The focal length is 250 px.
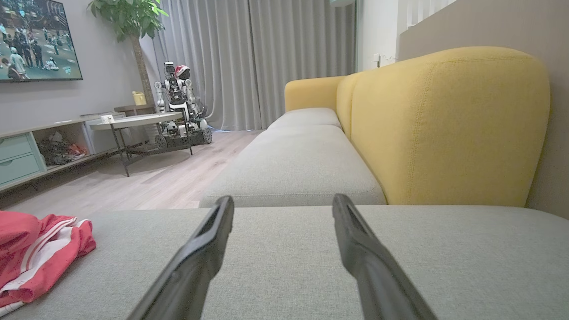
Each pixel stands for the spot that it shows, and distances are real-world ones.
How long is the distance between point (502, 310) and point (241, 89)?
12.890 feet

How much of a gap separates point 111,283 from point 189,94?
9.831 ft

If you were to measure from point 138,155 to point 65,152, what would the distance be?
665 millimetres

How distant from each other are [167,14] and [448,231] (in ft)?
13.890

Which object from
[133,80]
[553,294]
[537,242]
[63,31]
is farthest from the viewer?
[133,80]

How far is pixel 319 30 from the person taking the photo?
3.531m

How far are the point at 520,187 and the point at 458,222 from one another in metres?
0.292

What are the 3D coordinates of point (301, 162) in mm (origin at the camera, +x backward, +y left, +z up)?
(-858, -57, -8)

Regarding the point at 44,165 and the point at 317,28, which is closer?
the point at 44,165

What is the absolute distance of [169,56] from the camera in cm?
390.8

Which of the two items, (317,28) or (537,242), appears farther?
(317,28)

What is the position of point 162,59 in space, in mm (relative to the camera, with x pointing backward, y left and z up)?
(-3915, 1893, 1562)

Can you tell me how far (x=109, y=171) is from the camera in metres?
2.279

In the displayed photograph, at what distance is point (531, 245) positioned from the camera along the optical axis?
34.5cm

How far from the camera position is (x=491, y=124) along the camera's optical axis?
0.535 metres

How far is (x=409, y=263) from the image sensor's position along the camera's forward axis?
0.322m

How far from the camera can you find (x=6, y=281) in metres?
0.305

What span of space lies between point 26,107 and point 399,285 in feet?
10.061

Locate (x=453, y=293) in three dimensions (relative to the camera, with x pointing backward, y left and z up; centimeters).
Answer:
(-27.3, -19.5, -15.3)

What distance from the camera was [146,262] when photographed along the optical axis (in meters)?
0.365

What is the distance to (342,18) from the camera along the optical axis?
3.460 meters

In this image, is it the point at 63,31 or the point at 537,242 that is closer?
the point at 537,242

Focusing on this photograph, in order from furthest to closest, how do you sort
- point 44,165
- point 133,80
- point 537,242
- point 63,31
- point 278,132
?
point 133,80
point 63,31
point 44,165
point 278,132
point 537,242
